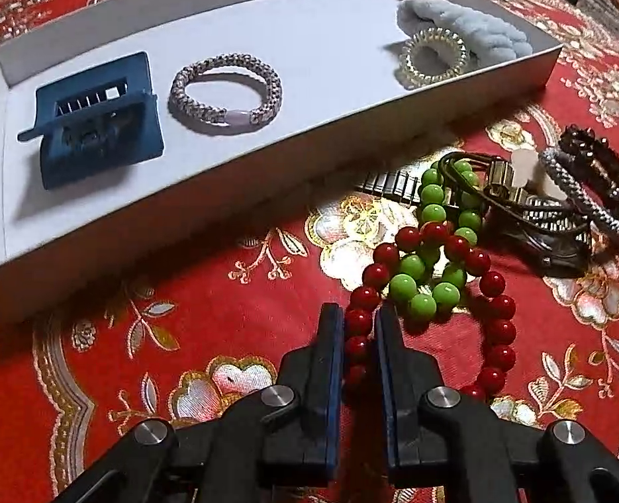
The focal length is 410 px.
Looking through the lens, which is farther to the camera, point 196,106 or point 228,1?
point 228,1

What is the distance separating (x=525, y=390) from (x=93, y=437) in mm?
143

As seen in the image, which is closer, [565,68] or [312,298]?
[312,298]

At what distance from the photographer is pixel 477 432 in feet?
0.220

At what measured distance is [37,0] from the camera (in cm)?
33.7

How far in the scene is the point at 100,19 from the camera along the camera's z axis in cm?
23.0

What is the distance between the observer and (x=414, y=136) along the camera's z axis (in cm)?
18.7

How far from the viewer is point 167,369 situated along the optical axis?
124mm

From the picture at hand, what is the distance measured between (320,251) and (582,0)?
3052 mm

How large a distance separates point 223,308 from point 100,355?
48 mm

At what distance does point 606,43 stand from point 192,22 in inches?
16.18

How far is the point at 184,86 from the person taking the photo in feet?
0.661

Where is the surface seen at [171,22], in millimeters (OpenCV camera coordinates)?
(-109, -169, 261)

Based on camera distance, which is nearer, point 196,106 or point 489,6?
point 196,106

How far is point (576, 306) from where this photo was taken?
0.137 m

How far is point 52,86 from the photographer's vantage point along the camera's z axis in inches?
6.45

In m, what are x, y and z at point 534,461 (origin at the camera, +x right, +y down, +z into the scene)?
(0.042, 0.042, 0.063)
